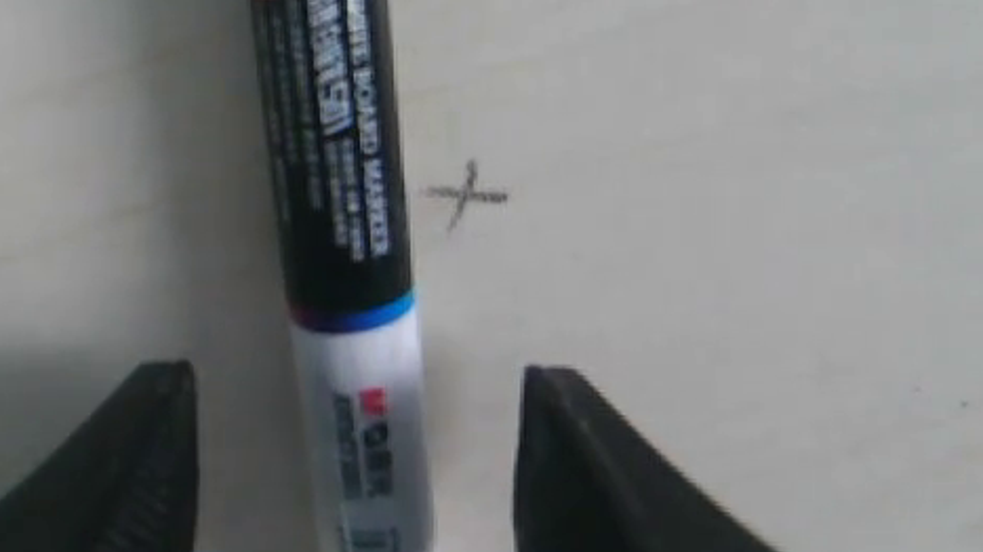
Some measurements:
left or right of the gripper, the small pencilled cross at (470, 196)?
Right

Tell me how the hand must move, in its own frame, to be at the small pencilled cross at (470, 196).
0.012 m to the right, then 0.025 m up, then 0.015 m forward

